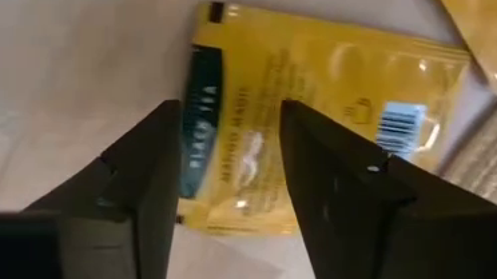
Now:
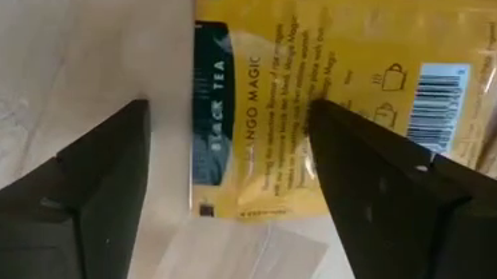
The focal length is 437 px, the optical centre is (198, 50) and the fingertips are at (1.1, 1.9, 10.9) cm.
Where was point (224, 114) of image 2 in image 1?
[207, 134]
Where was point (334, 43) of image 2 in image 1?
[316, 76]
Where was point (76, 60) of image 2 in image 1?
[68, 77]
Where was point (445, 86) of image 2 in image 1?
[404, 123]
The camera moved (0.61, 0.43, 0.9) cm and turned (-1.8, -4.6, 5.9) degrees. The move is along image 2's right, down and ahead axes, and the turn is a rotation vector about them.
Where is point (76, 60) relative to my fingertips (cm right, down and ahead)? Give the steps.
Same point in image 1: (68, 77)
Lens distortion: small
Without the rotation = (68, 77) rotated by (1.8, 4.6, -5.9) degrees = (108, 74)
Shift in x = 108 - 76 = 32 px
Pixels from centre = 108 - 198 = -90 px
Depth = (focal length * move right - pixels from centre * move ahead) / shift = (437 * 0.61 - (-90) * 0.9) / 32 = (266.57 - (-81)) / 32 = 347.57 / 32 = 10.9 cm
Right of the camera = (x - centre x) * depth / focal length = (76 - 198) * 10.9 / 437 = -3.0 cm
Down from the camera = (y - centre y) * depth / focal length = (60 - 50) * 10.9 / 437 = 0.2 cm
From the fingertips = (right, down, depth) - fingertips = (-3.0, 0.2, 10.9) - (1.1, 1.9, 10.9) = (-4.1, -1.7, 0.0) cm
Between the fingers? maybe
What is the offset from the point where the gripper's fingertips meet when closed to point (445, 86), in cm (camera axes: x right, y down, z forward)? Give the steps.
Same point in image 1: (404, 123)
Lens distortion: too large to triangulate
Estimated depth ≈ 10.5 cm
Right of the camera = (x - centre x) * depth / focal length = (445 - 198) * 10.5 / 437 = 5.9 cm
Down from the camera = (y - centre y) * depth / focal length = (86 - 50) * 10.5 / 437 = 0.9 cm
From the fingertips = (right, down, depth) - fingertips = (5.9, 0.9, 10.5) - (1.1, 1.9, 10.9) = (4.8, -1.0, -0.4) cm
Between the fingers? maybe
